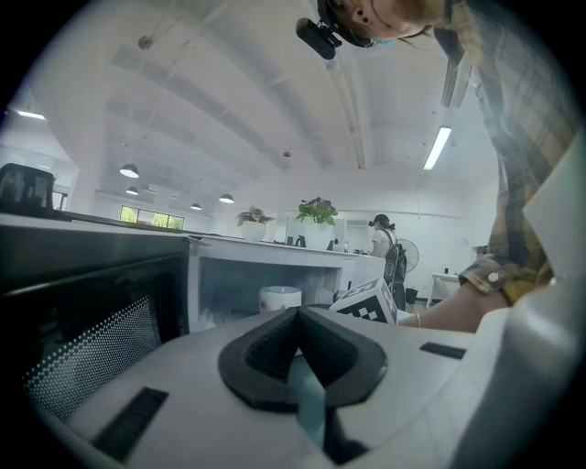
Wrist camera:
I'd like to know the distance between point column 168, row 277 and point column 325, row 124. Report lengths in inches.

About 131.5 in.

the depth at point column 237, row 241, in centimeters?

About 20.5 cm.

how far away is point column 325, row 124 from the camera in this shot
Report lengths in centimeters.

About 236.3 cm.

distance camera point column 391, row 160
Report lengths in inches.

About 113.1 in.

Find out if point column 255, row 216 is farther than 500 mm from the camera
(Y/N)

N.

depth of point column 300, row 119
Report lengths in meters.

About 2.366 m.

